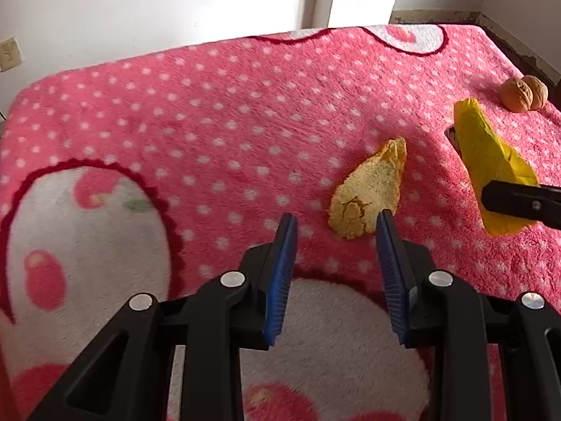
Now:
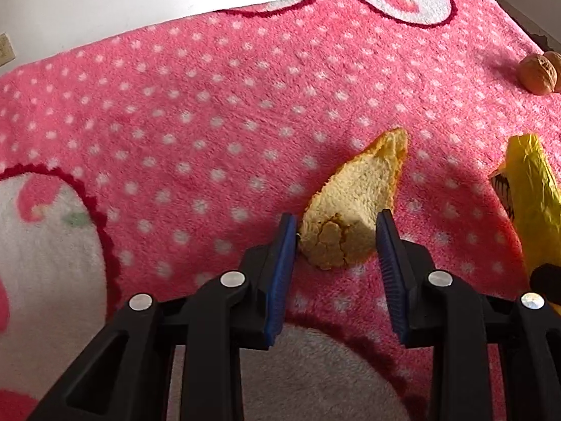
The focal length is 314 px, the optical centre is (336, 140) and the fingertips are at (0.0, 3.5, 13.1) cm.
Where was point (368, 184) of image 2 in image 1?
[379, 179]
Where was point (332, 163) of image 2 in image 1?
[351, 163]
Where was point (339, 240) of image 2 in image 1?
[359, 215]
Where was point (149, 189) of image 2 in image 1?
[205, 180]
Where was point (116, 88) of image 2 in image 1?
[164, 98]
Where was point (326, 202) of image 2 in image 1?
[347, 190]
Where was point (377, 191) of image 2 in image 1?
[386, 184]
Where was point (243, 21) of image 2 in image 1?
[272, 47]
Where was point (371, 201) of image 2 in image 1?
[382, 191]
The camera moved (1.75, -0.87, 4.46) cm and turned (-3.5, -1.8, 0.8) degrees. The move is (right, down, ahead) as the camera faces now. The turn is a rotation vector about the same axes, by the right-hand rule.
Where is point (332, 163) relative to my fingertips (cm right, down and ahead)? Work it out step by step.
In image 1: (351, 163)
Lens distortion: small
Corrected for the turn = (351, 163) rotated by (3.5, 1.8, -0.8) degrees = (361, 144)
Shift in x = 361 − 332 = 29 px
Pixels from centre = 361 − 336 = 25 px
Depth = (focal length × move right − pixels from centre × move ahead) / shift = (314 × 1.75 − 25 × 4.46) / 29 = (549.5 − 111.5) / 29 = 438 / 29 = 15.1 cm
Right of the camera = (x − centre x) × depth / focal length = (332 − 336) × 15.1 / 314 = -0.2 cm
Down from the camera = (y − centre y) × depth / focal length = (163 − 140) × 15.1 / 314 = 1.1 cm
From the fingertips = (right, down, depth) − fingertips = (-0.2, 1.1, 15.1) − (0.0, 3.5, 13.1) = (-0.2, -2.4, 2.0) cm
Between the fingers? no
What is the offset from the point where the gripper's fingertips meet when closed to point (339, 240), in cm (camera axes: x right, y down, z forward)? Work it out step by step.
In image 1: (359, 215)
Lens distortion: small
Corrected for the turn = (359, 215) rotated by (3.5, 1.8, -0.8) degrees = (369, 195)
Shift in y = 195 − 240 = -45 px
Pixels from centre = 195 − 140 = 55 px
Depth = (focal length × move down − pixels from centre × move ahead) / shift = (314 × (-0.87) − 55 × 4.46) / (-45) = (-273.18 − 245.3) / (-45) = -518.48 / (-45) = 11.5 cm
Right of the camera = (x − centre x) × depth / focal length = (339 − 336) × 11.5 / 314 = 0.1 cm
Down from the camera = (y − centre y) × depth / focal length = (240 − 140) × 11.5 / 314 = 3.7 cm
From the fingertips = (right, down, depth) − fingertips = (0.1, 3.7, 11.5) − (0.0, 3.5, 13.1) = (0.1, 0.2, -1.6) cm
Between the fingers? yes
